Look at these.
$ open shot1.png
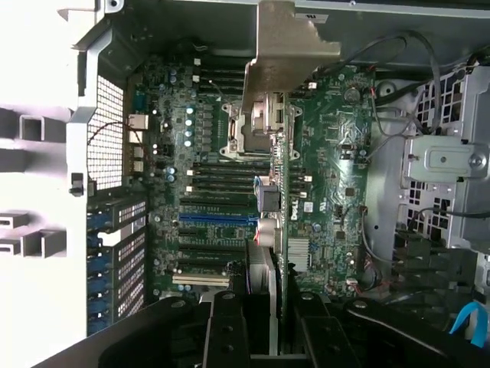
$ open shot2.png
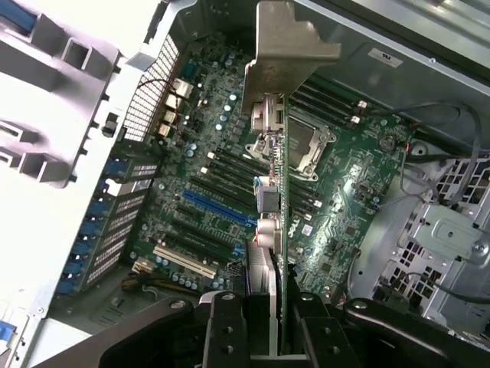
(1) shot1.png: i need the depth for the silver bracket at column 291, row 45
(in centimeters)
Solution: It's roughly 9.3 cm from the lens.
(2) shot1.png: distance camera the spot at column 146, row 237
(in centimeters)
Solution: Somewhere near 39.1 cm.
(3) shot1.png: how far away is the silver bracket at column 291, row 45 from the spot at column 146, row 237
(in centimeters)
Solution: Looks like 34.8 cm.
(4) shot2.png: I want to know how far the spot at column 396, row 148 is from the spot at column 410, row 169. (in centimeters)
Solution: Approximately 3.9 cm.
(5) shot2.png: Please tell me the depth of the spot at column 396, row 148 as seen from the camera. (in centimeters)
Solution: 39.1 cm or so.
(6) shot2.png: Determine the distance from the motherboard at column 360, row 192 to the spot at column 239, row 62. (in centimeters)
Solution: ~22.9 cm
